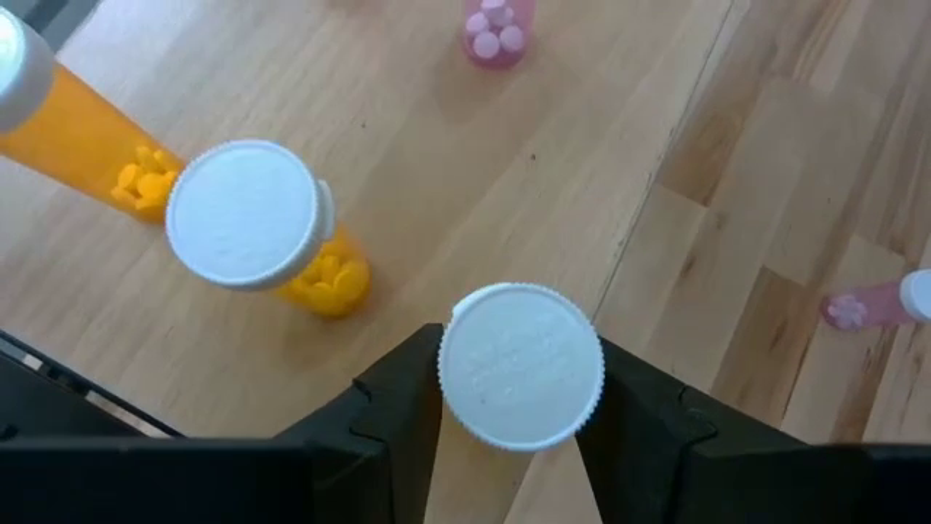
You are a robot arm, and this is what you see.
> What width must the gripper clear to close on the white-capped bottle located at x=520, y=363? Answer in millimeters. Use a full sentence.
Edge to edge, the white-capped bottle located at x=520, y=363 spans 25 mm.
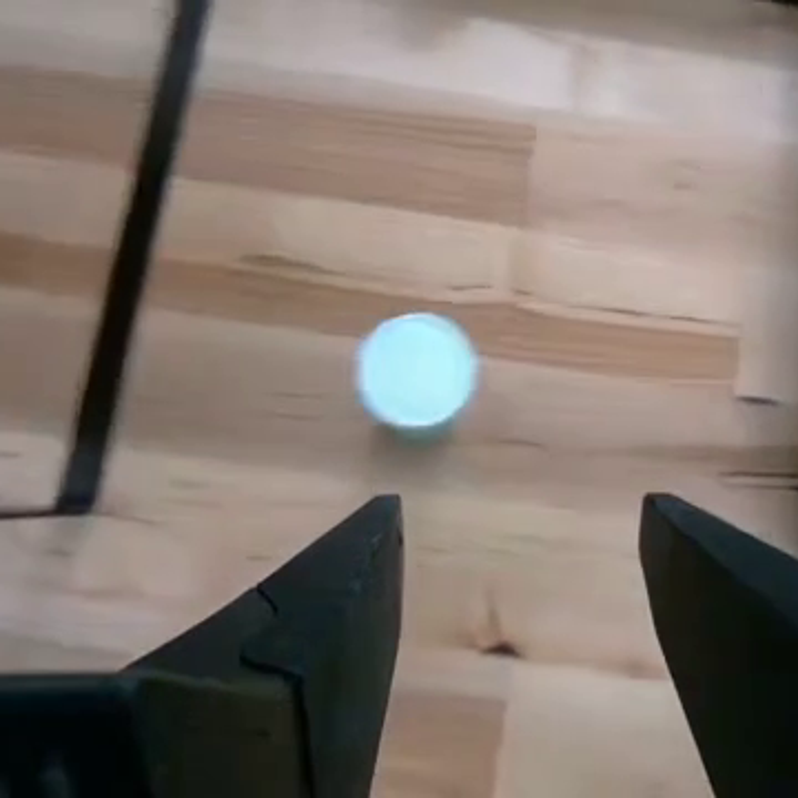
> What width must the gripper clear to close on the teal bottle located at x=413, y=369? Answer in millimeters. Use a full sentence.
Edge to edge, the teal bottle located at x=413, y=369 spans 28 mm.
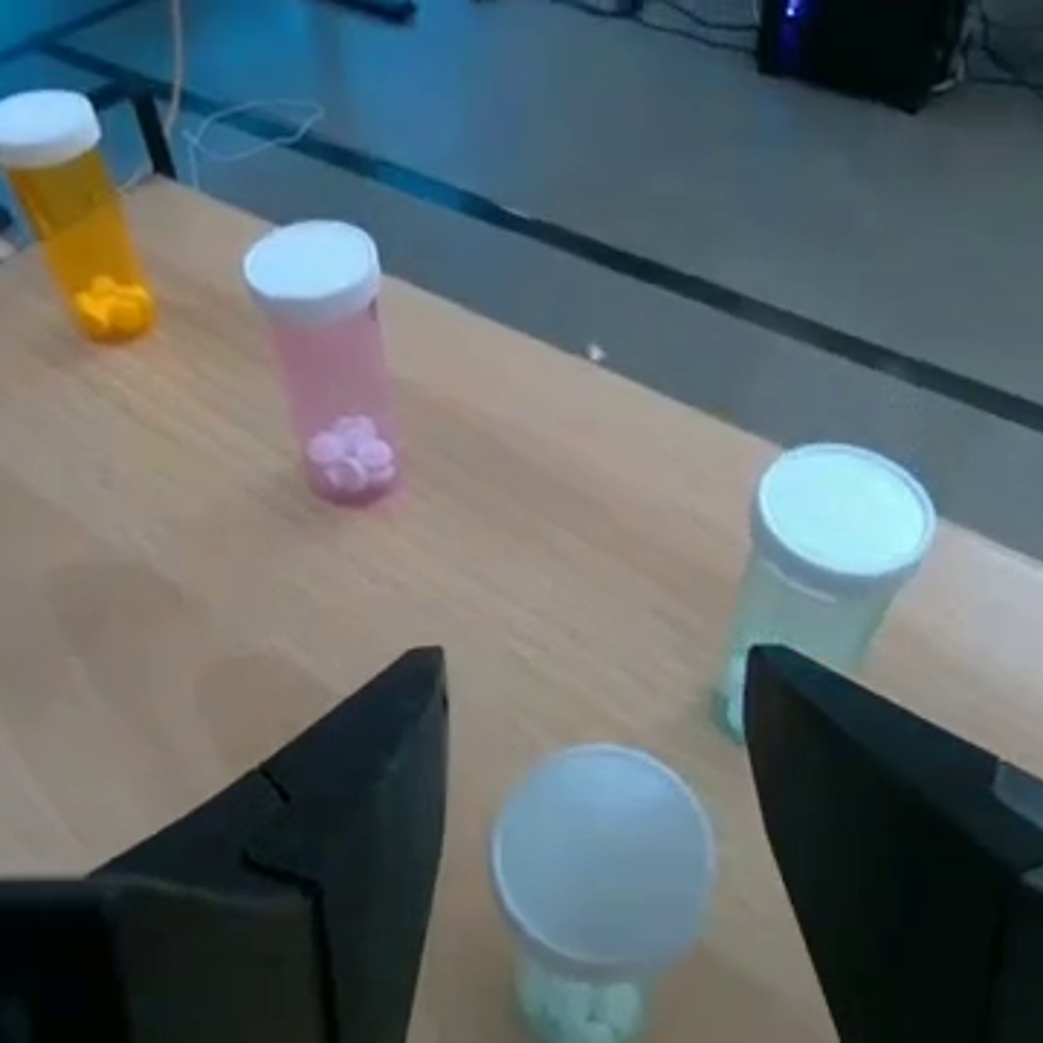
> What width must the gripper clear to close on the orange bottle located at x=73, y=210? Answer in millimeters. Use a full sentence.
Edge to edge, the orange bottle located at x=73, y=210 spans 24 mm.
